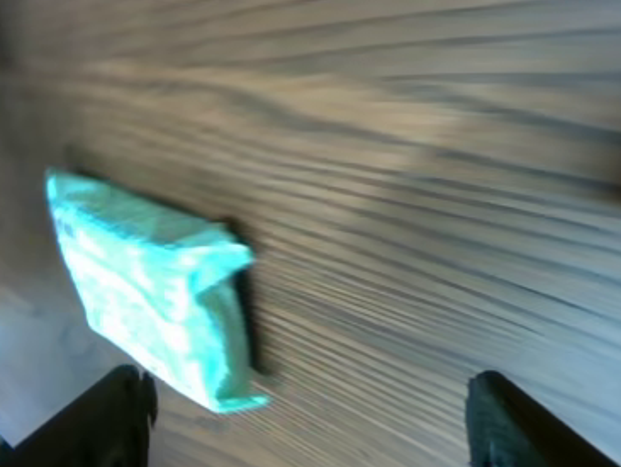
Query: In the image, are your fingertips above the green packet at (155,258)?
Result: No
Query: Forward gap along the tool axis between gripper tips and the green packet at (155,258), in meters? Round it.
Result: 0.09 m
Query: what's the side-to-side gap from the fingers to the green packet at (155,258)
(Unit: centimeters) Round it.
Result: Left 6 cm
